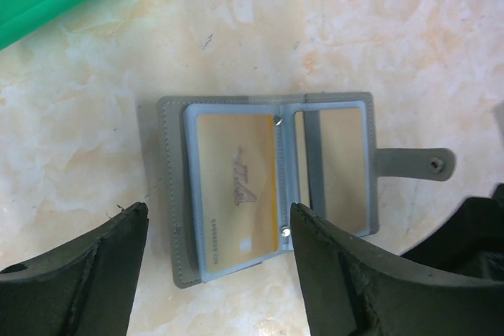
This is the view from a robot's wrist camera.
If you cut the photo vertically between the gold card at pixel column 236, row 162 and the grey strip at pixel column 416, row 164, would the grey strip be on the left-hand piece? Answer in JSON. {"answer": "no"}
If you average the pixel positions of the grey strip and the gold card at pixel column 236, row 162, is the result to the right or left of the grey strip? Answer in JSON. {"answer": "left"}
